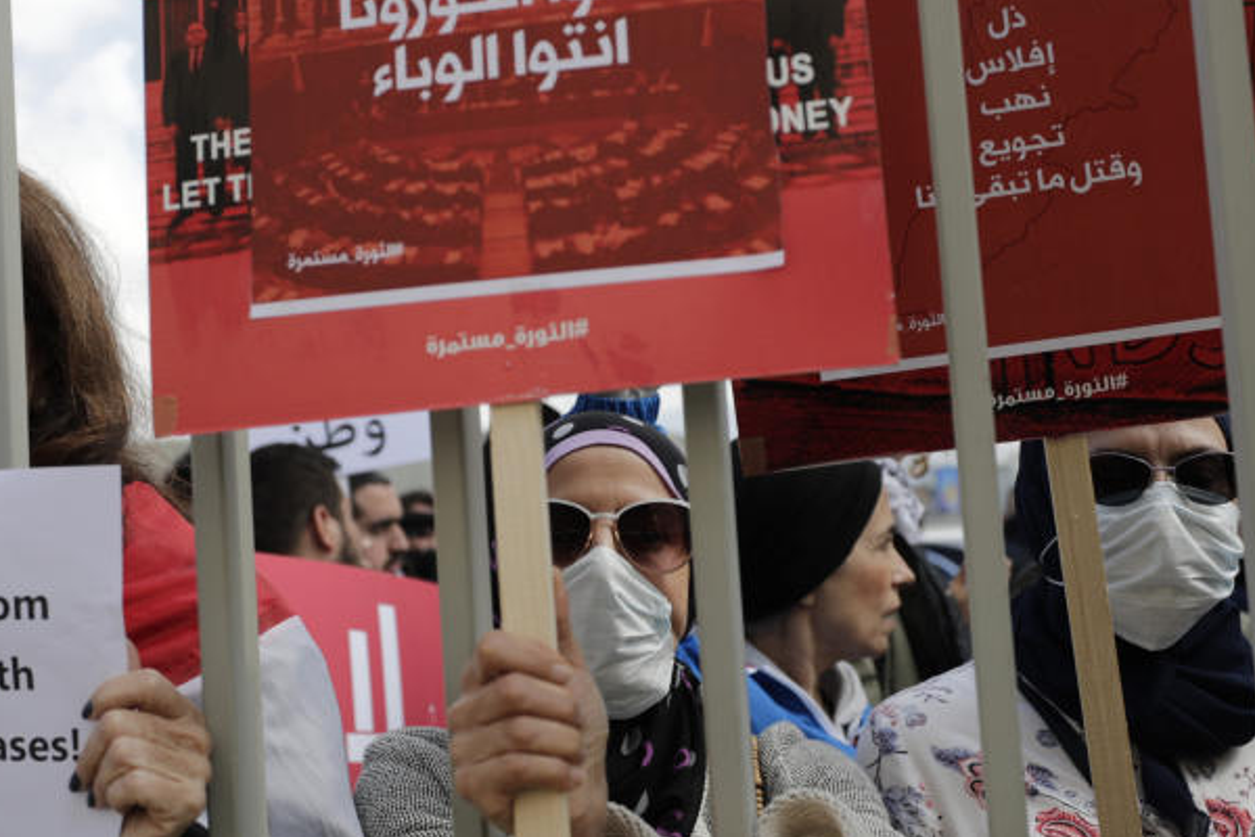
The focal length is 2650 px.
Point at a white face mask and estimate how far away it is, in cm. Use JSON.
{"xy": [622, 630], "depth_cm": 226.0}
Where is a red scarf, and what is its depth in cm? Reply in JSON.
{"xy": [145, 628], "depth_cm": 183.8}
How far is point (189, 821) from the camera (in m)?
1.514
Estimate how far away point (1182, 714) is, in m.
2.075
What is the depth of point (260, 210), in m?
1.494
